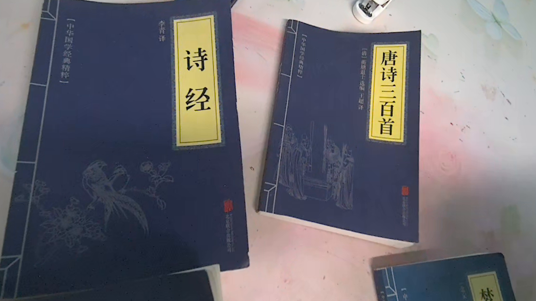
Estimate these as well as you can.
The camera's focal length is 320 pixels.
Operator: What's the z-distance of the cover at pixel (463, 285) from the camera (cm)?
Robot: Around 26.3 centimeters.
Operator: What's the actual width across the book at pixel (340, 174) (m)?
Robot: Probably around 0.130 meters.
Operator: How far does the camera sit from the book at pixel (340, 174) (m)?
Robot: It's roughly 0.261 meters from the lens.
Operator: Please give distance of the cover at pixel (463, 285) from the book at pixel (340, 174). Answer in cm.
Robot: Somewhere around 13.3 centimeters.
